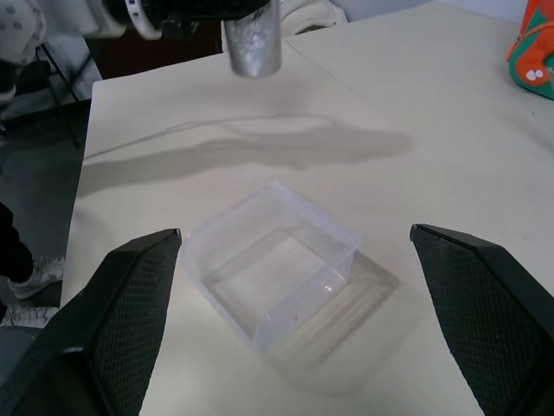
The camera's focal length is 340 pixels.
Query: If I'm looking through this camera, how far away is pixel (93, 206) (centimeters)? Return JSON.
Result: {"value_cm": 38.2}
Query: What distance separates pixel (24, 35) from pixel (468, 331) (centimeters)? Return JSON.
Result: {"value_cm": 35.0}
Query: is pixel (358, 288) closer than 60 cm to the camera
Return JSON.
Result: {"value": true}
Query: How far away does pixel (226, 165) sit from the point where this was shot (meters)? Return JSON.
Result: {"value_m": 0.410}
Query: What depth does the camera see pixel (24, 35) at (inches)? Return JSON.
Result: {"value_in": 10.6}
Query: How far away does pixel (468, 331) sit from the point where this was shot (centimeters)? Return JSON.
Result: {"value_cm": 7.4}
